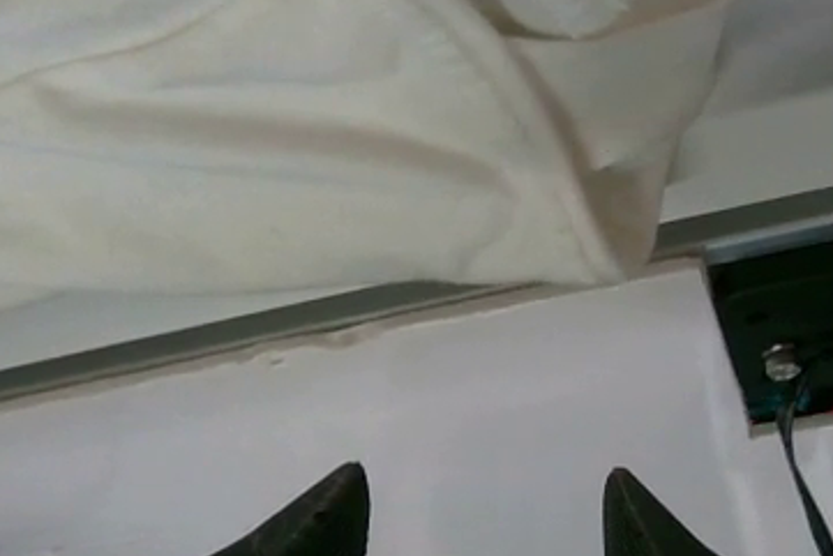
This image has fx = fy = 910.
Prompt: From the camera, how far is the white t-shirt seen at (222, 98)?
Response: The camera is 0.190 m from the white t-shirt seen at (222, 98).

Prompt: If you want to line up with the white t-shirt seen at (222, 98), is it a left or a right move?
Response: Left.

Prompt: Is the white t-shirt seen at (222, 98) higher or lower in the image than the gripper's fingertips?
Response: In the image, the white t-shirt seen at (222, 98) appears higher than the gripper's fingertips.

